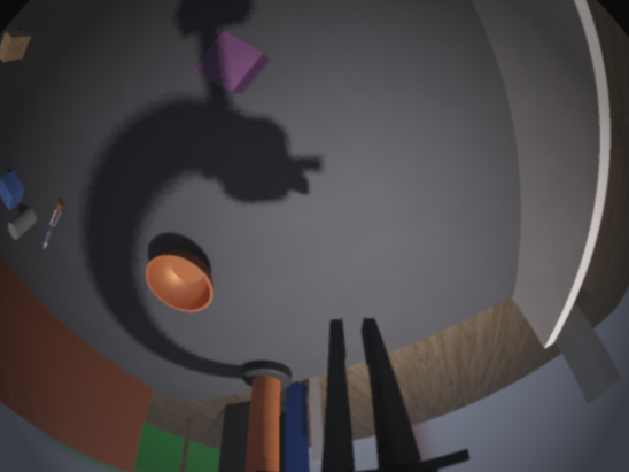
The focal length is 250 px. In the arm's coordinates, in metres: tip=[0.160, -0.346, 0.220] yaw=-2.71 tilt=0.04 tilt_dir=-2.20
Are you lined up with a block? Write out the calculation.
Block: at (232, 63)
Where the gripper would land: (330, 217)
Offset right in the picture ≈ -0.069 m
Offset up in the picture ≈ 0.139 m
Picture right, in the arm's axes = (cos(yaw), sin(yaw)) = (cos(-2.71), sin(-2.71)) = (-0.908, -0.418)
Picture up, in the arm's axes = (-sin(yaw), cos(yaw)) = (0.418, -0.908)
Move = offset right × picture right + offset up × picture up = -0.069 × (-0.908, -0.418) + 0.139 × (0.418, -0.908) = (0.121, -0.097) m
Goal = tip + move = (0.160, -0.346) + (0.121, -0.097) = (0.281, -0.443) m
Distance to move = √(0.121² + (-0.097)²) = 0.155 m
Lined up (within 0.02 m)? 0.155 ≥ 0.02, so no
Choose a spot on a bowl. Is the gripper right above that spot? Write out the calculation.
Bowl: at (180, 280)
Where the gripper would land: (330, 217)
Offset right in the picture ≈ -0.175 m
Offset up in the picture ≈ -0.069 m
Picture right, in the arm's axes = (cos(yaw), sin(yaw)) = (cos(-2.71), sin(-2.71)) = (-0.908, -0.418)
Picture up, in the arm's axes = (-sin(yaw), cos(yaw)) = (0.418, -0.908)
Move = offset right × picture right + offset up × picture up = -0.175 × (-0.908, -0.418) + (-0.069) × (0.418, -0.908) = (0.130, 0.136) m
Goal = tip + move = (0.160, -0.346) + (0.130, 0.136) = (0.290, -0.210) m
Distance to move = √(0.130² + 0.136²) = 0.188 m
Lined up (within 0.02 m)? 0.188 ≥ 0.02, so no
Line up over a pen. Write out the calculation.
Pen: at (53, 222)
Where the gripper would land: (330, 217)
Offset right in the picture ≈ -0.356 m
Offset up in the picture ≈ 0.040 m (as if seen from straight overhead; perspective puts the point's pixel below the landing spot)
Picture right, in the arm's axes = (cos(yaw), sin(yaw)) = (cos(-2.71), sin(-2.71)) = (-0.908, -0.418)
Picture up, in the arm's axes = (-sin(yaw), cos(yaw)) = (0.418, -0.908)
Move = offset right × picture right + offset up × picture up = -0.356 × (-0.908, -0.418) + 0.040 × (0.418, -0.908) = (0.340, 0.112) m
Goal = tip + move = (0.160, -0.346) + (0.340, 0.112) = (0.500, -0.234) m
Distance to move = √(0.340² + 0.112²) = 0.358 m
Lined up to begin with (within 0.02 m)? 0.358 ≥ 0.02, so no
